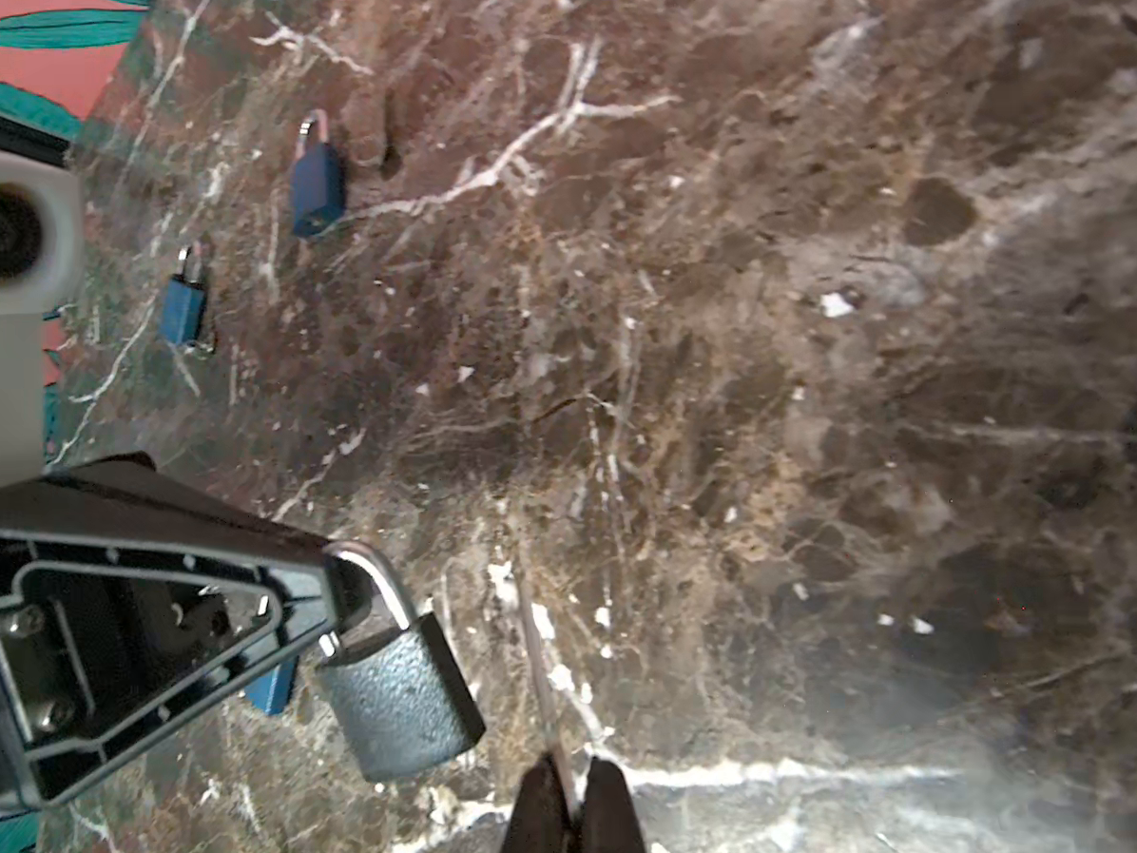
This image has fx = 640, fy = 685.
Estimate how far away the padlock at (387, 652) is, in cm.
15.5
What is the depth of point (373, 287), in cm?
31.8
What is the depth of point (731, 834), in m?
0.179
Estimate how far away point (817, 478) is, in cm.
17.3
